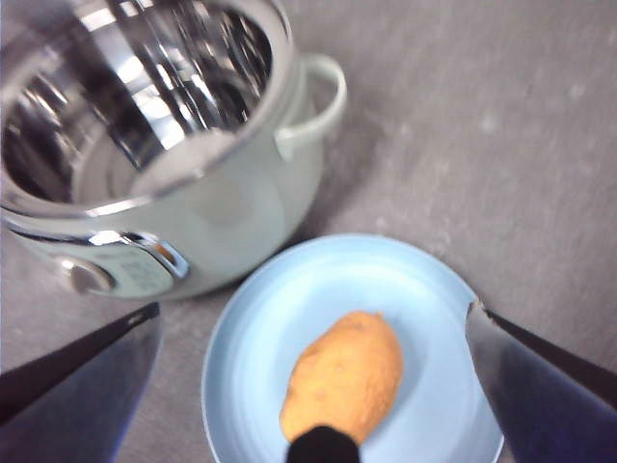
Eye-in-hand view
### How far apart sideways are the gripper tips and the plate at (281, 319), and in what direction? Use centimeters.
left by 2.7

### left/right + up/down from the gripper axis to the steamer at (146, 116)
Use centimeters.
left by 15.4 and up by 2.6

### Determine how far the end effector tips are from the potato at (346, 377). Use centimeters.
13.4

